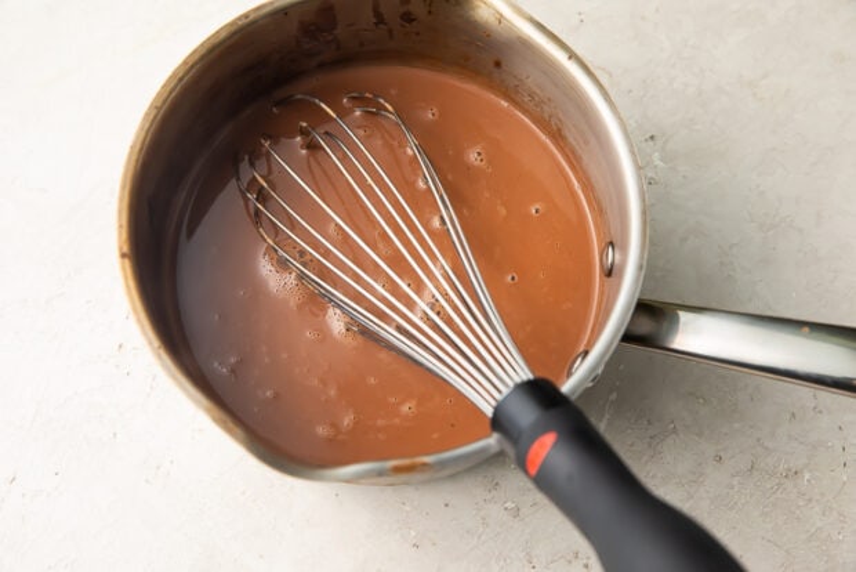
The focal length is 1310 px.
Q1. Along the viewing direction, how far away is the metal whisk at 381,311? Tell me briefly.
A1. Roughly 48 centimetres from the viewpoint.

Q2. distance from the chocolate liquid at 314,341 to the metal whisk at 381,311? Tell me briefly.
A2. Close to 3 centimetres.

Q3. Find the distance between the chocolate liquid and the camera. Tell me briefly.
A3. Somewhere near 48 centimetres.

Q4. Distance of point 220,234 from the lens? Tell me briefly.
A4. Somewhere near 50 centimetres.

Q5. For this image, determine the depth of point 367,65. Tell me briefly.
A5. Estimated at 52 centimetres.

